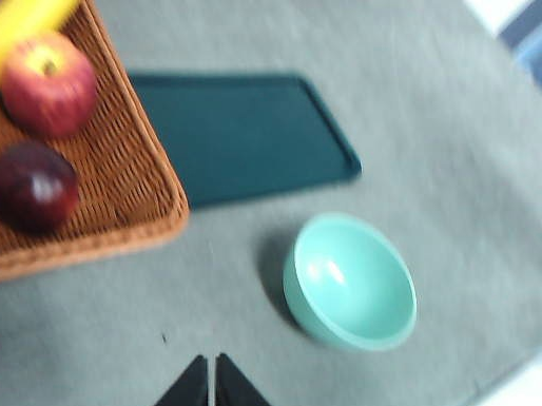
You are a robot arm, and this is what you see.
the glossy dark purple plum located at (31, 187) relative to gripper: 11.7 cm left; 0.3 cm up; 19.9 cm forward
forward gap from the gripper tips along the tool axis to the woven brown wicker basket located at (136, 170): 27.2 cm
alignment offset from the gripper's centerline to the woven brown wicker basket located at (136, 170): 6.1 cm left; 0.1 cm up
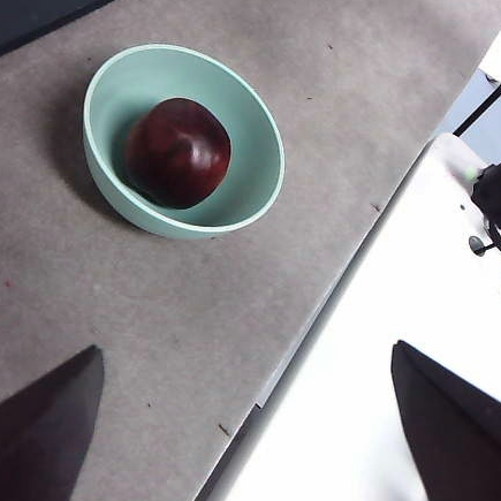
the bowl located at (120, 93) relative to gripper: 7.8 cm left; 3.9 cm up; 21.8 cm forward
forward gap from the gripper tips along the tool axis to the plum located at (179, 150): 17.9 cm
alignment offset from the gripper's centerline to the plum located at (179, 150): 4.0 cm left; 1.3 cm up
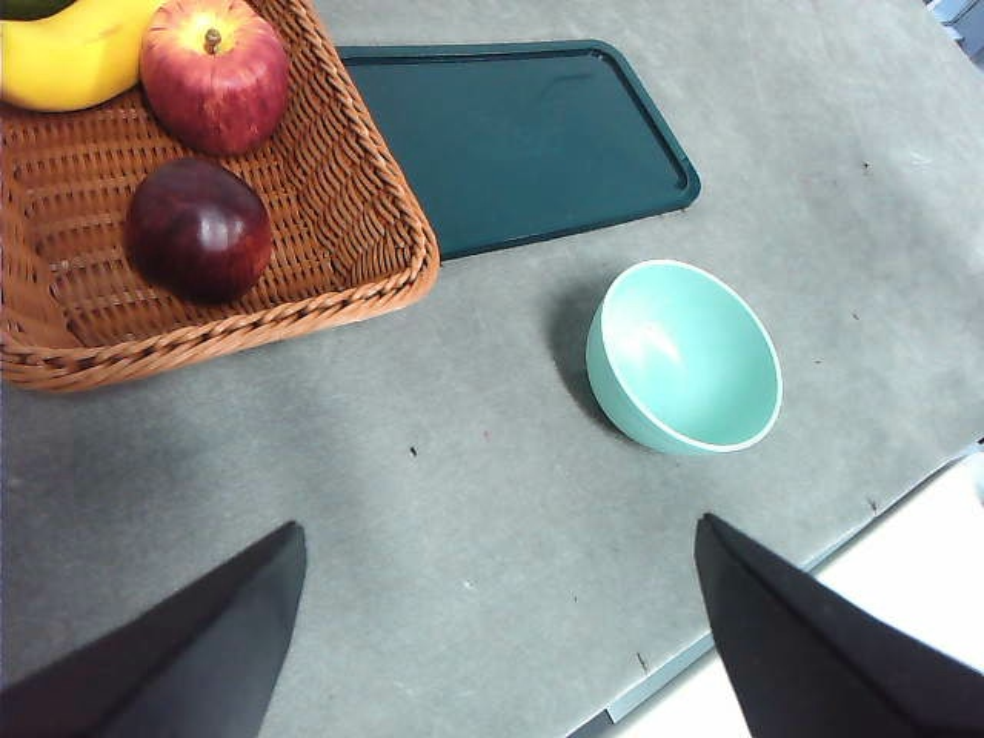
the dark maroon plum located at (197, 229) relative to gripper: 13.0 cm left; 2.3 cm up; 19.3 cm forward
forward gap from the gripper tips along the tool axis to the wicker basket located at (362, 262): 25.8 cm
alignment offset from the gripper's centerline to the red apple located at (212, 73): 13.6 cm left; 8.6 cm up
